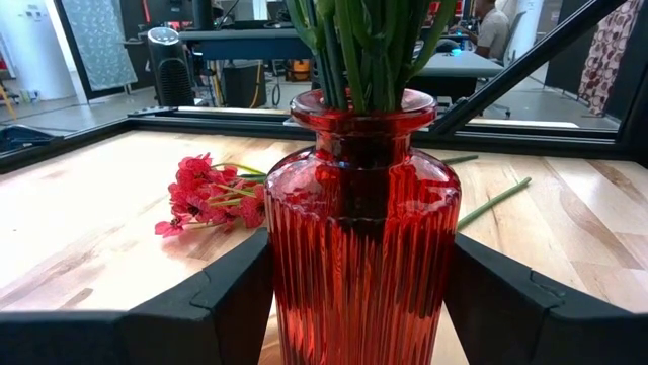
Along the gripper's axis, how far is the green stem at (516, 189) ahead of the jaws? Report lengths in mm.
203 millimeters

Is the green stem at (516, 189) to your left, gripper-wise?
No

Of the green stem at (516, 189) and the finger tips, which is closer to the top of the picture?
The green stem at (516, 189)

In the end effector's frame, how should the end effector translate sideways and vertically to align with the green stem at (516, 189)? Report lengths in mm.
175 millimeters to the right, then 57 millimeters down

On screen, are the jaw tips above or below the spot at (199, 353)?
Above

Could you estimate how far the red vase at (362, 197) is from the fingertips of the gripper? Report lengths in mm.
38 millimeters

